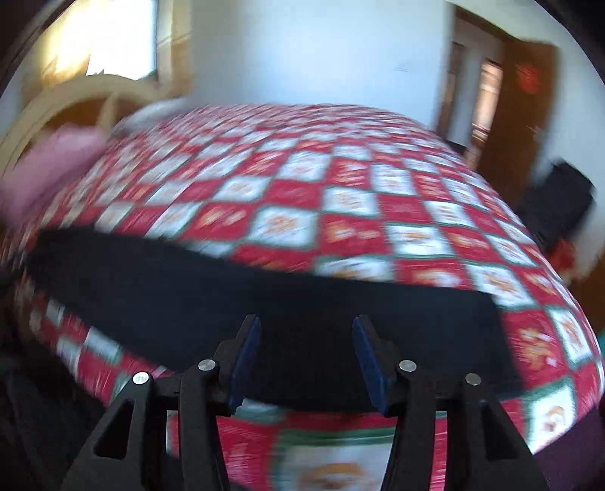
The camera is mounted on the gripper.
Prompt: I'd like the distance from the camera to the spot at pixel [447, 120].
Response: It's 2872 mm away.

Prompt: What distance separates the spot at pixel [180, 140] from the camera?
Response: Its depth is about 649 mm.

Prompt: How far off is the spot at pixel [494, 208] from whoever took this picture?
Response: About 419 mm.

